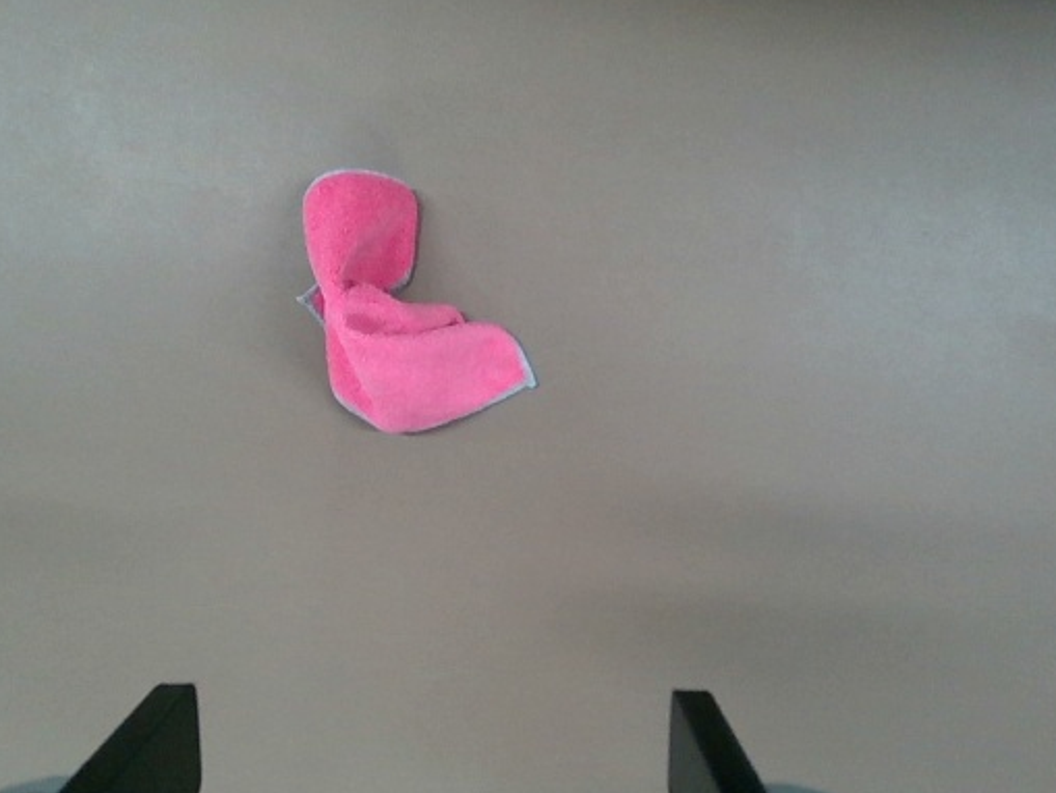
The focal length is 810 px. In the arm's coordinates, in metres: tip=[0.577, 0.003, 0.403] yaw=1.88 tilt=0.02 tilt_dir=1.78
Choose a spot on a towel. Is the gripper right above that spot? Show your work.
Towel: at (413, 368)
Spot straight below the gripper: (464, 432)
Offset right in the picture: about -0.028 m
Offset up in the picture: about 0.049 m
Picture right, in the arm's axes = (cos(yaw), sin(yaw)) = (cos(1.88), sin(1.88)) = (-0.304, 0.953)
Picture up, in the arm's axes = (-sin(yaw), cos(yaw)) = (-0.953, -0.304)
Move = offset right * picture right + offset up * picture up = -0.028 * (-0.304, 0.953) + 0.049 * (-0.953, -0.304) = (-0.038, -0.042) m
Target = tip + move = (0.577, 0.003) + (-0.038, -0.042) = (0.539, -0.039) m
Length of the move = sqrt((-0.038)^2 + (-0.042)^2) = 0.057 m
Lined up (within 0.02 m)? 0.057 >= 0.02, so no
